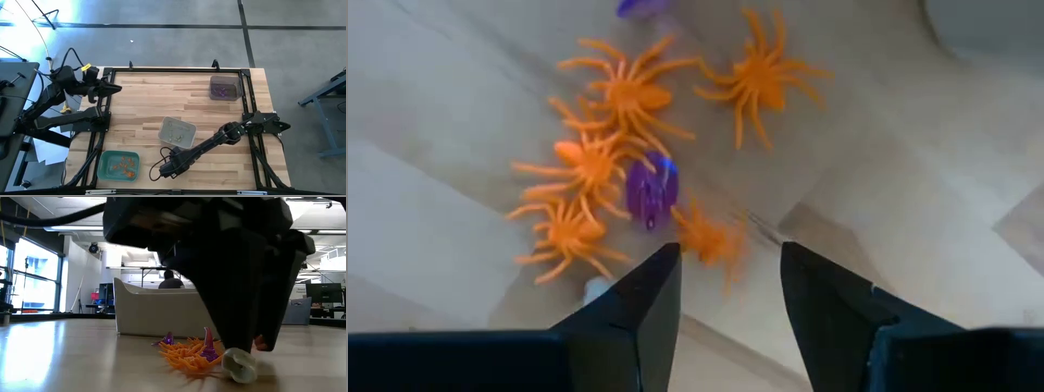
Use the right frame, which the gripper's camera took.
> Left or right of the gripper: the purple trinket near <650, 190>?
Left.
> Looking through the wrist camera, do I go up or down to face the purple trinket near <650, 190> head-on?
Up.
